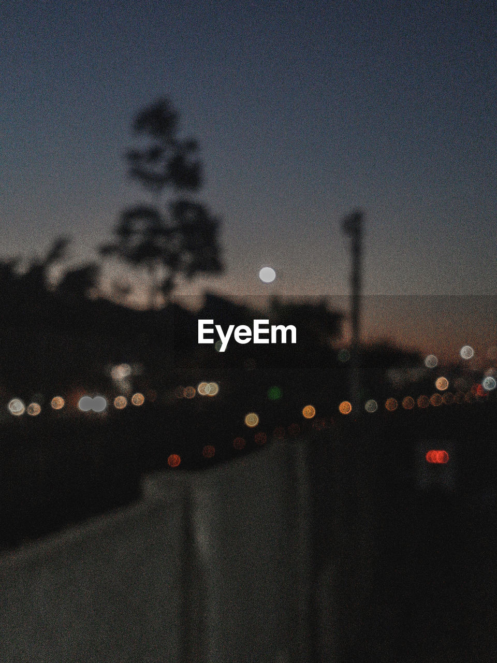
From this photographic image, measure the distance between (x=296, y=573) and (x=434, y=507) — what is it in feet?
17.4

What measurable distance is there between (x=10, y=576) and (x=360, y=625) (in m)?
4.01

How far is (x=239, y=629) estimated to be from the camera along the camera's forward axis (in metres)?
3.21

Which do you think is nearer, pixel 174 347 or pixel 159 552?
pixel 159 552

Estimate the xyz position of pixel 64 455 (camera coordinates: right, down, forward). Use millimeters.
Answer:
(-4095, 2748, 17141)

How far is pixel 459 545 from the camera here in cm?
831

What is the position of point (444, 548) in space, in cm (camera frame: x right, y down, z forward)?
(207, 228, 810)

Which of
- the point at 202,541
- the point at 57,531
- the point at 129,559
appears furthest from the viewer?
the point at 57,531

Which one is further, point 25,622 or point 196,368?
point 196,368

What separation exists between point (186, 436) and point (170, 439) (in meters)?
1.27

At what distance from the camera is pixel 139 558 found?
2.56 meters

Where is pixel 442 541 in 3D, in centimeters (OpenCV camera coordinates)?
(212, 230, 842)

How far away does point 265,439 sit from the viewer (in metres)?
27.5

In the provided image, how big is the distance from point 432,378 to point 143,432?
36.5m

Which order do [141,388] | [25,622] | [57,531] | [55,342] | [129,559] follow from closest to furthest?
[25,622] → [129,559] → [57,531] → [55,342] → [141,388]

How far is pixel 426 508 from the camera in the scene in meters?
8.70

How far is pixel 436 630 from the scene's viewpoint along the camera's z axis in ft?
18.5

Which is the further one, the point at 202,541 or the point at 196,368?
the point at 196,368

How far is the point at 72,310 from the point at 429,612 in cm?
3107

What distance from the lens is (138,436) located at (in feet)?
74.3

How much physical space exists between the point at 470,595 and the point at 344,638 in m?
2.12

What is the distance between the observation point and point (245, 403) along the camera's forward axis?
1467 inches

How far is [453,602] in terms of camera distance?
20.7 ft
